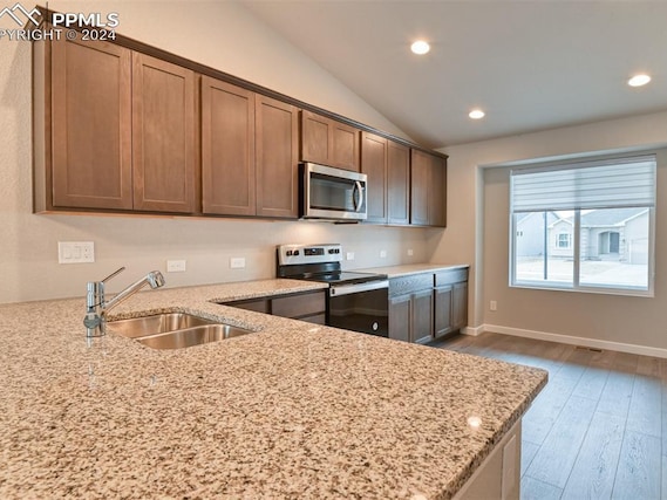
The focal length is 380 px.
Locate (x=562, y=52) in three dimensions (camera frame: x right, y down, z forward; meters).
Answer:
(1.74, -1.51, 2.82)

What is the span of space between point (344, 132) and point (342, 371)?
2.81m

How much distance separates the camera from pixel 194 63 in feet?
7.73

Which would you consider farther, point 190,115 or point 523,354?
point 523,354

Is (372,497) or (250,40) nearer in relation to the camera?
(372,497)

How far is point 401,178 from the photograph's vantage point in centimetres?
411

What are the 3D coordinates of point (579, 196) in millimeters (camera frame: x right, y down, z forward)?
(2746, -601, 4125)

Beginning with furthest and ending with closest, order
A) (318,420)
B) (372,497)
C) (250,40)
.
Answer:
(250,40) > (318,420) > (372,497)

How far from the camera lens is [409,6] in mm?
2660

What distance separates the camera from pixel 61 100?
74.3 inches

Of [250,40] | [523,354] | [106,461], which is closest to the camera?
[106,461]

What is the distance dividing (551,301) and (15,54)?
506 centimetres

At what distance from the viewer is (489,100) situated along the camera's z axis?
3621mm

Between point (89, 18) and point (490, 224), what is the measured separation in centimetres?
437

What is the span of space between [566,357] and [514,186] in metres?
2.05

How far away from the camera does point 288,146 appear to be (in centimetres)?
293

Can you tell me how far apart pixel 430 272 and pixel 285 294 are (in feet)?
6.61

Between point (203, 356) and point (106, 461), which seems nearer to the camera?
point (106, 461)

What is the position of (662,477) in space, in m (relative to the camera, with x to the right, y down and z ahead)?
(1.69, 1.16, 1.88)

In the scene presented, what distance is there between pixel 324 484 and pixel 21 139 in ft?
7.83

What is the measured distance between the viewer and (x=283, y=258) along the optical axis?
3238 mm

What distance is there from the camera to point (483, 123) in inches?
161

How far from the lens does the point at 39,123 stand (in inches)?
76.5
